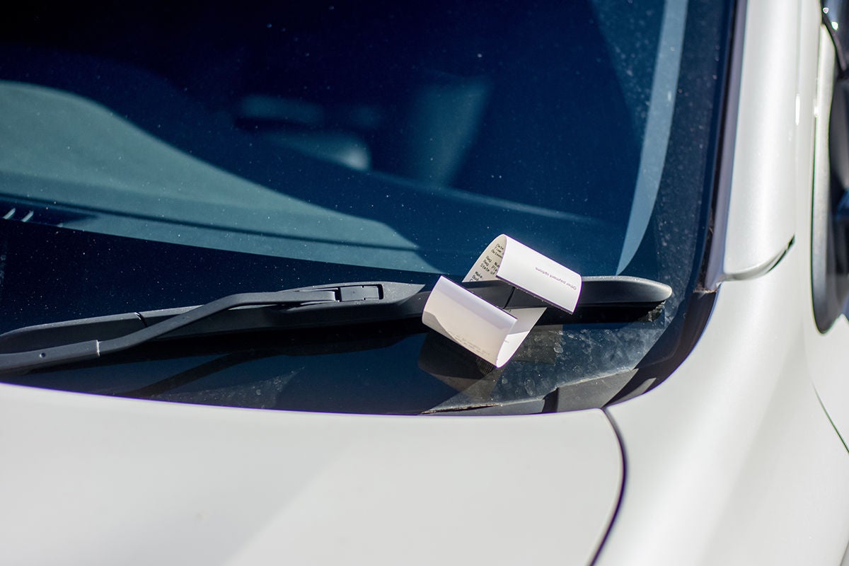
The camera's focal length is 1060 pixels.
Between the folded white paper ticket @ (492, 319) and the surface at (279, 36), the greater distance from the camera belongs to the surface at (279, 36).
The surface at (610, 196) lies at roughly 40 inches from the camera.
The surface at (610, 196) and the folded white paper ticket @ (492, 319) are 8 inches apart.
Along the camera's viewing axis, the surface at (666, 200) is 40 inches out.
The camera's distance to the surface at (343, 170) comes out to 40 inches.
